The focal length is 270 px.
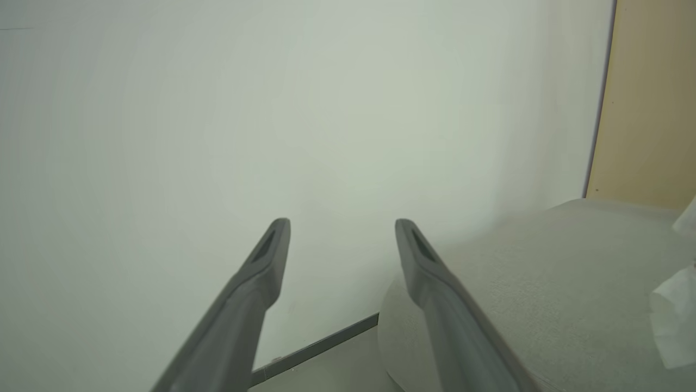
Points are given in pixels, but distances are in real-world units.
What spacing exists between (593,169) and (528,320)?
1.540 m

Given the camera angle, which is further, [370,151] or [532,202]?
[532,202]

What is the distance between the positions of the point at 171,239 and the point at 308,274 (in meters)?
0.358

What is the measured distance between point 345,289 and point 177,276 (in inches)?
18.38

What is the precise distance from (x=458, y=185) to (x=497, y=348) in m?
1.043

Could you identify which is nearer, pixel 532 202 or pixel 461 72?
pixel 461 72

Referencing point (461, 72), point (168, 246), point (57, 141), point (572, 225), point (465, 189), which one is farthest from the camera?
point (465, 189)

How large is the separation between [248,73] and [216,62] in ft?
0.211

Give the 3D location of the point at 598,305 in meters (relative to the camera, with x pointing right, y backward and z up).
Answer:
(0.413, -0.421, -0.189)

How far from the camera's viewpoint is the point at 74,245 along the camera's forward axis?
496 mm

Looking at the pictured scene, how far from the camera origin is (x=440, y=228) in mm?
1020

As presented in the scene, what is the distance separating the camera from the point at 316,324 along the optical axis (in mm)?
816

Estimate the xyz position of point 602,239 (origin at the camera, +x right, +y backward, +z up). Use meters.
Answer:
(0.635, -0.641, -0.122)

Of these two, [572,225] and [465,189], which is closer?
[572,225]

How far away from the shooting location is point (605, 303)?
424 millimetres

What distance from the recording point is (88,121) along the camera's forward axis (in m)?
0.475

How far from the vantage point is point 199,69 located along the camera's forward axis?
54.1 centimetres

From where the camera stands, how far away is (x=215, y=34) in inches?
21.12

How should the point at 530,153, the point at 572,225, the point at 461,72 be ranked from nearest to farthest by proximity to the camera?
the point at 572,225
the point at 461,72
the point at 530,153

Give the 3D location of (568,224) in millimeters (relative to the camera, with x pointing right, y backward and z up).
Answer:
(640, -756, -98)

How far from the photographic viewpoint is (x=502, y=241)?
697mm

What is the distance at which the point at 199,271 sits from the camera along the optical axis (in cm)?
62.0

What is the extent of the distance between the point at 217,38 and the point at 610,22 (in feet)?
6.473
